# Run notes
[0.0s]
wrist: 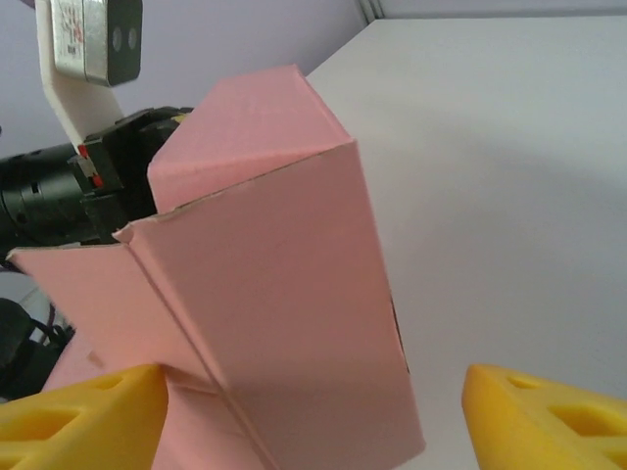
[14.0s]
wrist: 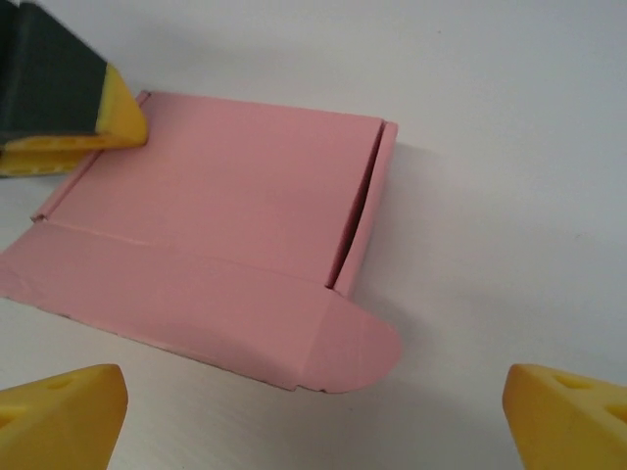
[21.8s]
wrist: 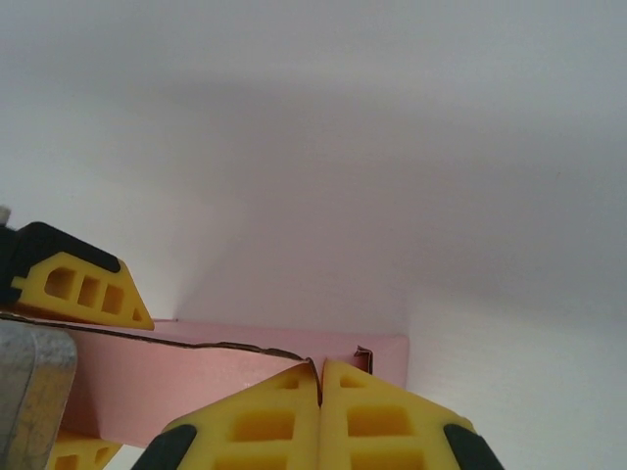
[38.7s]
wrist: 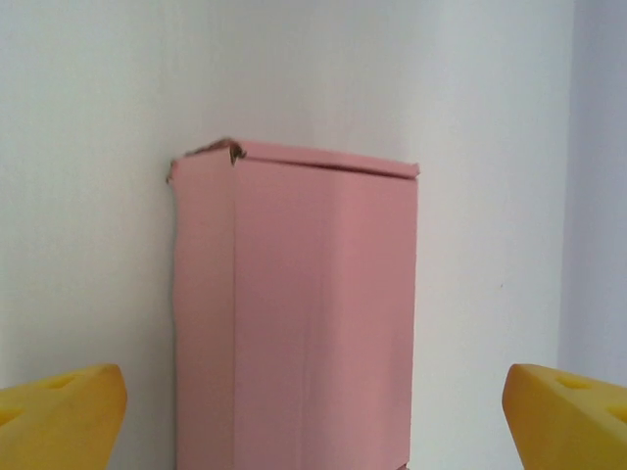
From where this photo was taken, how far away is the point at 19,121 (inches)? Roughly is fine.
The camera is 5 inches from the point at 19,121.
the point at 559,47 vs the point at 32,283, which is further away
The point at 559,47 lies farther out.
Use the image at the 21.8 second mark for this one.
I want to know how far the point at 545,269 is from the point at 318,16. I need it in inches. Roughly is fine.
roughly 9 inches
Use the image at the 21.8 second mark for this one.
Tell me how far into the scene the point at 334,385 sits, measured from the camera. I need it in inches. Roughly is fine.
The depth is 3 inches.
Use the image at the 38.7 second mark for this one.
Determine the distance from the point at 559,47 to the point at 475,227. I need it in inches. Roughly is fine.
Just about 11 inches.
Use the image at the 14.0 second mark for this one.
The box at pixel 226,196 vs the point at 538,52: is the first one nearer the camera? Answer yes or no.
yes
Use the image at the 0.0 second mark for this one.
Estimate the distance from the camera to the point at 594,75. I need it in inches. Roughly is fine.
That's 15 inches.
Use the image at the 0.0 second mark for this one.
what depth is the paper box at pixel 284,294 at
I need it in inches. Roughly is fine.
Roughly 3 inches from the viewpoint.
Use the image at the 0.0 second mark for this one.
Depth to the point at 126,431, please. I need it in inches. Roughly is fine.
That's 3 inches.
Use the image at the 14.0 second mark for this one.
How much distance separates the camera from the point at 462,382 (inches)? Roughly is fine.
The point at 462,382 sits about 6 inches away.
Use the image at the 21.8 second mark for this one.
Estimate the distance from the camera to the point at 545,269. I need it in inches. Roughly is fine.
7 inches, roughly.
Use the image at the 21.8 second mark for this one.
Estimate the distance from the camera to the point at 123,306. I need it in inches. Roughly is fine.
The camera is 6 inches from the point at 123,306.
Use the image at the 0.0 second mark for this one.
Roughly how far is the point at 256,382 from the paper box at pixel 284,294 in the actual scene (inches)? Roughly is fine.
I get 1 inch.
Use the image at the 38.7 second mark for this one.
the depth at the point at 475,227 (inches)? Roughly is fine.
The point at 475,227 sits about 12 inches away.
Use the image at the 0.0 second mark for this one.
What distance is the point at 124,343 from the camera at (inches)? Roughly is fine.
Somewhere near 4 inches.
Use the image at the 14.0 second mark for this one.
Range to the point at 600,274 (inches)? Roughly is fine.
I'd estimate 7 inches.
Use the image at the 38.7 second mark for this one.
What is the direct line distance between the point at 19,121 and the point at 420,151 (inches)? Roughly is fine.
It comes to 8 inches.
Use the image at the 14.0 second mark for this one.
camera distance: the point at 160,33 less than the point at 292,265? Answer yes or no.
no
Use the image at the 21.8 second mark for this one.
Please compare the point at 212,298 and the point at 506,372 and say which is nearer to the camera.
That's the point at 506,372.
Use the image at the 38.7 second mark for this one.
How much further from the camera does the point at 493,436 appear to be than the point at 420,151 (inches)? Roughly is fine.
by 4 inches
